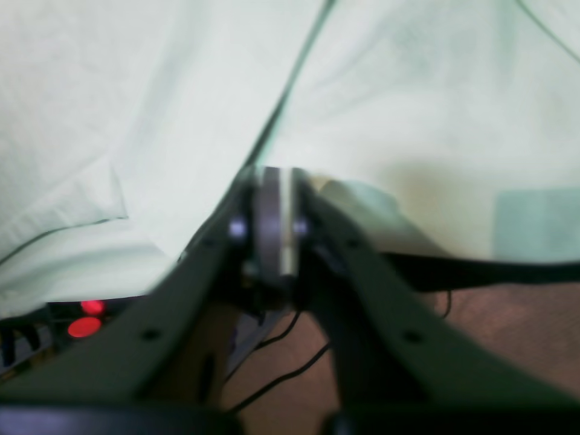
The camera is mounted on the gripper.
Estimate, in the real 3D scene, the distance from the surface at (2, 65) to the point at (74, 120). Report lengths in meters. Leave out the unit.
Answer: 0.093
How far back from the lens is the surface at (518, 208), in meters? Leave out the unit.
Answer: 0.121
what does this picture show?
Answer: a blurry dark gripper reaches over a pale, whitish-green surface with dark lines across it, with black cables and a brown area below.
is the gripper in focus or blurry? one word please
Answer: blurry
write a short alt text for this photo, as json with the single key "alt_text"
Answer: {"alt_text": "blurry dark gripper in front of a pale surface with dark lines, with black cables below"}
